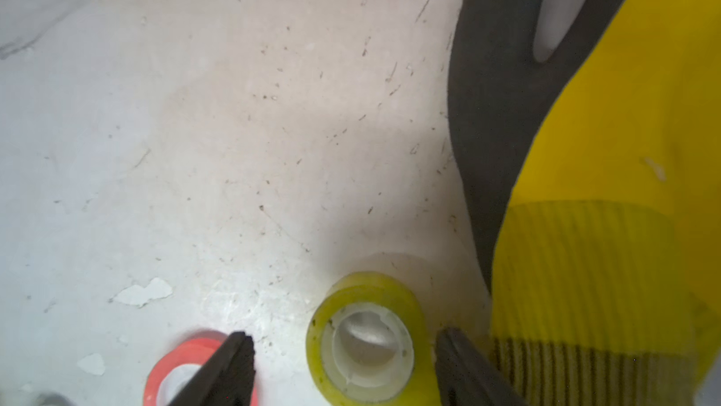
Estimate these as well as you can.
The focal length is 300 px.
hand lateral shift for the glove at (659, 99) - 85 mm right
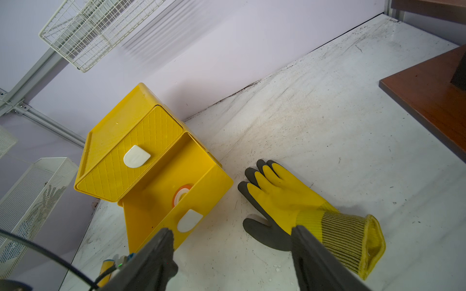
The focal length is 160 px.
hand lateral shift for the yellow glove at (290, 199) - 104 mm right
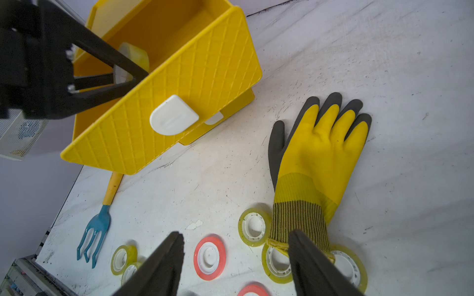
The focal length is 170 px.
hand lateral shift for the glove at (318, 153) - 114 mm right
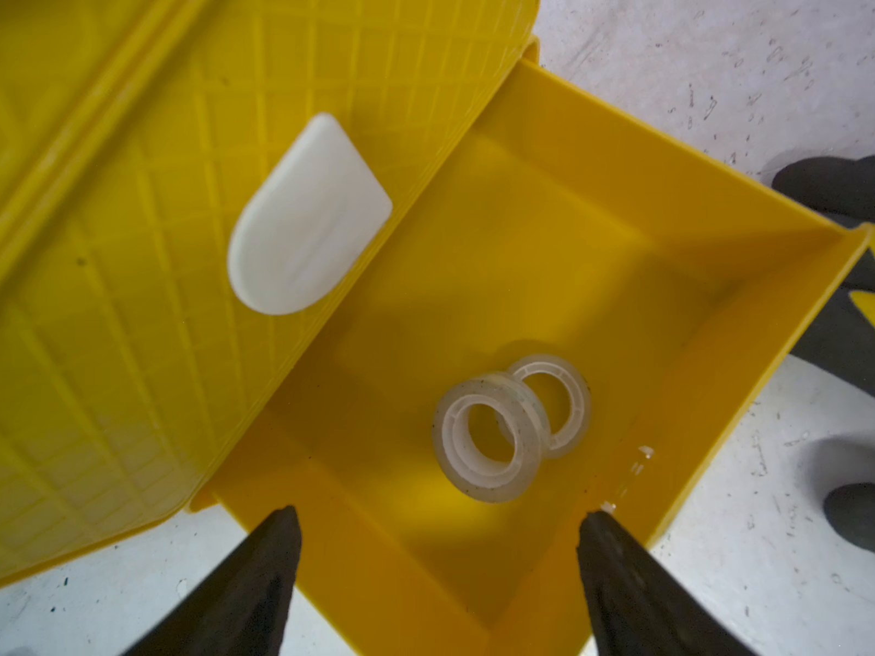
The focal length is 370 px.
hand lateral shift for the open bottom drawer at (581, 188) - 64 mm right
